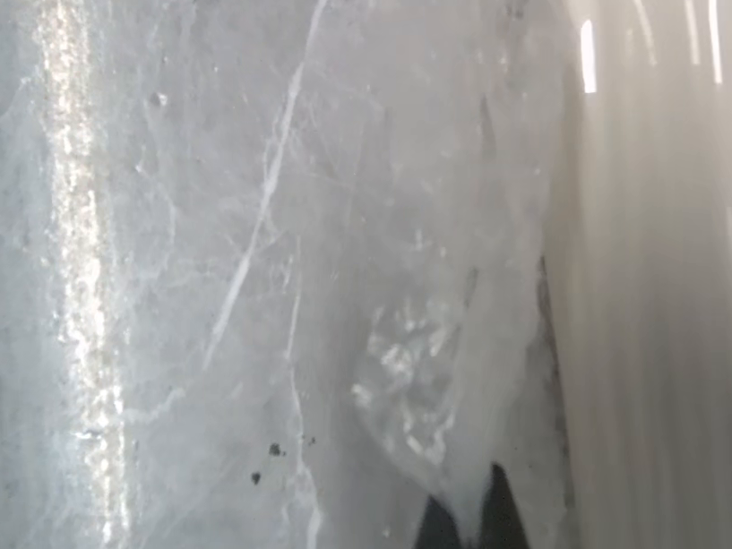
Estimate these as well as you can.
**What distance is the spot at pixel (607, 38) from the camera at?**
Approx. 115 millimetres

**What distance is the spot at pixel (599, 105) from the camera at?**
Approx. 118 millimetres

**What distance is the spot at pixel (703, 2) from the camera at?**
Approx. 104 millimetres

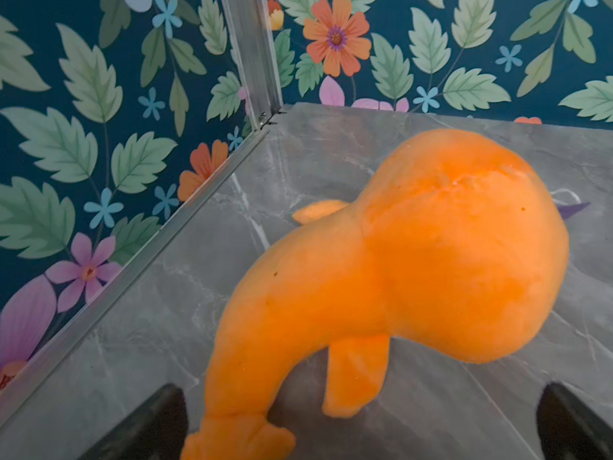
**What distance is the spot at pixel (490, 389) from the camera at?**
Approx. 190 millimetres

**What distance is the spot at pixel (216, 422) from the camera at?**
Approx. 187 millimetres

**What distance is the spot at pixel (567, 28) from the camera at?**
Approx. 327 millimetres

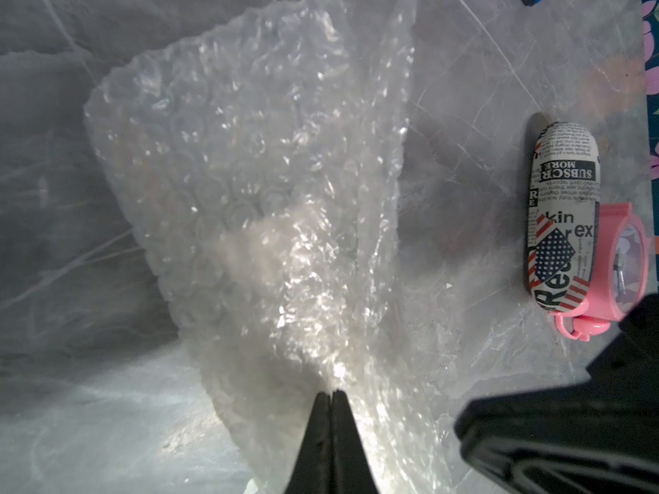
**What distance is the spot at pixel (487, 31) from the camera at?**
Approx. 224 millimetres

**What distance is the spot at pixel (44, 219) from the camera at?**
Approx. 111 millimetres

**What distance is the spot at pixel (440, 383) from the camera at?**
Approx. 211 millimetres

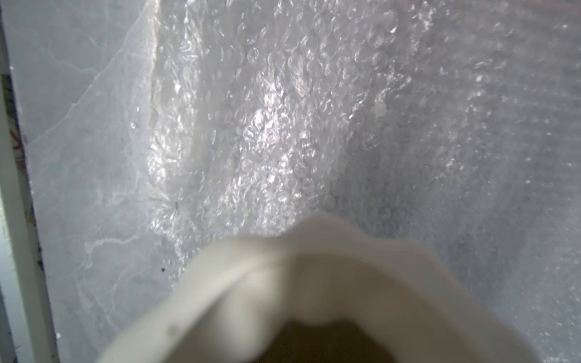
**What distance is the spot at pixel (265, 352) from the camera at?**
Approx. 126 millimetres

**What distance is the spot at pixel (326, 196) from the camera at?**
Approx. 163 millimetres

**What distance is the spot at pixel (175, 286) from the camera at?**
Approx. 172 millimetres

